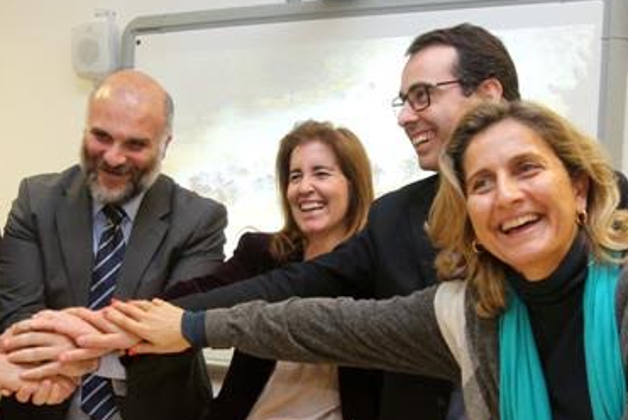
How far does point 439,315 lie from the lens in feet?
5.12

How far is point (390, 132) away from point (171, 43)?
1040 millimetres

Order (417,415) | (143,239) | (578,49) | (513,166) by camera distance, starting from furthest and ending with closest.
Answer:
(578,49), (143,239), (417,415), (513,166)

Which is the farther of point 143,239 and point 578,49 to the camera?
point 578,49

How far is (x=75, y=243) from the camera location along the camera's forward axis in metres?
2.18

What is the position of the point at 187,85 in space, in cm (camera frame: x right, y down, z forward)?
(-54, -52, 360)

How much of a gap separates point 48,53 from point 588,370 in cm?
321

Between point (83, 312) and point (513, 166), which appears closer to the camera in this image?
point (513, 166)

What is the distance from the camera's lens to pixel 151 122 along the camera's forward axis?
2271 millimetres

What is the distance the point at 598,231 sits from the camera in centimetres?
138

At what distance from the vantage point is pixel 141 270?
216cm

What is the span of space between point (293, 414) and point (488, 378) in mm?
695

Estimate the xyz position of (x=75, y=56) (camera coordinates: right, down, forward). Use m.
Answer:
(-1.06, -0.68, 3.72)

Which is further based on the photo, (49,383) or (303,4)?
(303,4)

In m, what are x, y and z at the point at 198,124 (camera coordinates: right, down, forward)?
(-0.49, -0.36, 3.58)

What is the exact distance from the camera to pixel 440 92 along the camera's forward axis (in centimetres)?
194

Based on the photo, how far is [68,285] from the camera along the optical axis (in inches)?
84.5

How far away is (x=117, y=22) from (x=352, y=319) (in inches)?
99.2

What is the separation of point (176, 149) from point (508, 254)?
94.7 inches

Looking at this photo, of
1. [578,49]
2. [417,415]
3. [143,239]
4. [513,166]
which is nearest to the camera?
[513,166]

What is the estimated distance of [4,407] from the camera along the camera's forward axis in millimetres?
2174

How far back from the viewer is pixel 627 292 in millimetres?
1294

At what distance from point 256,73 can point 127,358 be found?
1770 mm
